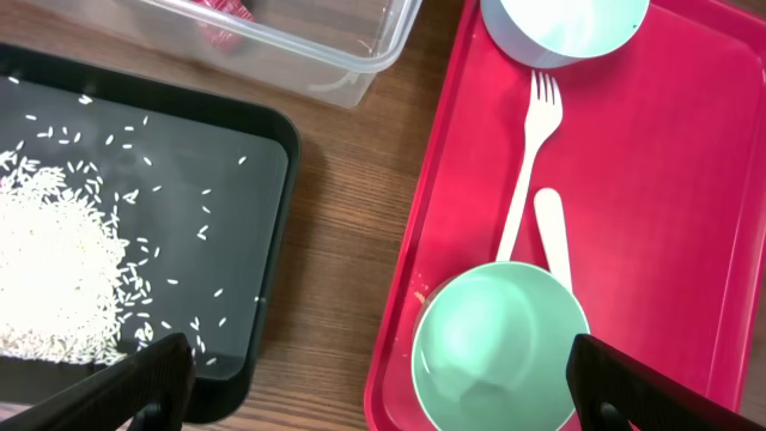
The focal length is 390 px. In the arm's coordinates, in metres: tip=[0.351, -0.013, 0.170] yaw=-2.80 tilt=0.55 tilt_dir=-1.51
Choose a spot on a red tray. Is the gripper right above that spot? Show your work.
Red tray: pixel (650, 162)
Going straight down, the gripper lands at: (339, 282)
Offset right in the image ≈ 0.254 m
Offset up in the image ≈ 0.096 m
Image right, in the arm's axes = (cos(yaw), sin(yaw)) = (cos(-2.80), sin(-2.80)) = (-0.942, -0.335)
Image up, in the arm's axes = (-sin(yaw), cos(yaw)) = (0.335, -0.942)
Move = offset right × image right + offset up × image up = 0.254 × (-0.942, -0.335) + 0.096 × (0.335, -0.942) = (-0.207, -0.176) m
Target = tip + move = (0.351, -0.013) + (-0.207, -0.176) = (0.144, -0.189) m
Length of the move = √((-0.207)² + (-0.176)²) = 0.272 m
Lined up (within 0.02 m)? 0.272 ≥ 0.02, so no
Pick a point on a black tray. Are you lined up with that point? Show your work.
Black tray: pixel (206, 129)
Going straight down, the gripper lands at: (339, 282)
Offset right in the image ≈ -0.091 m
Offset up in the image ≈ 0.102 m
Image right, in the arm's axes = (cos(yaw), sin(yaw)) = (cos(-2.80), sin(-2.80)) = (-0.942, -0.335)
Image up, in the arm's axes = (-sin(yaw), cos(yaw)) = (0.335, -0.942)
Move = offset right × image right + offset up × image up = -0.091 × (-0.942, -0.335) + 0.102 × (0.335, -0.942) = (0.120, -0.066) m
Target = tip + move = (0.351, -0.013) + (0.120, -0.066) = (0.471, -0.079) m
Length of the move = √(0.120² + (-0.066)²) = 0.137 m
Lined up (within 0.02 m)? 0.137 ≥ 0.02, so no
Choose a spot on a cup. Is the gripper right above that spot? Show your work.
Cup: pixel (552, 34)
Going straight down, the gripper lands at: (339, 282)
Offset right in the image ≈ 0.163 m
Offset up in the image ≈ 0.193 m
Image right, in the arm's axes = (cos(yaw), sin(yaw)) = (cos(-2.80), sin(-2.80)) = (-0.942, -0.335)
Image up, in the arm's axes = (-sin(yaw), cos(yaw)) = (0.335, -0.942)
Move = offset right × image right + offset up × image up = 0.163 × (-0.942, -0.335) + 0.193 × (0.335, -0.942) = (-0.089, -0.236) m
Target = tip + move = (0.351, -0.013) + (-0.089, -0.236) = (0.262, -0.249) m
Length of the move = √((-0.089)² + (-0.236)²) = 0.252 m
Lined up (within 0.02 m)? 0.252 ≥ 0.02, so no
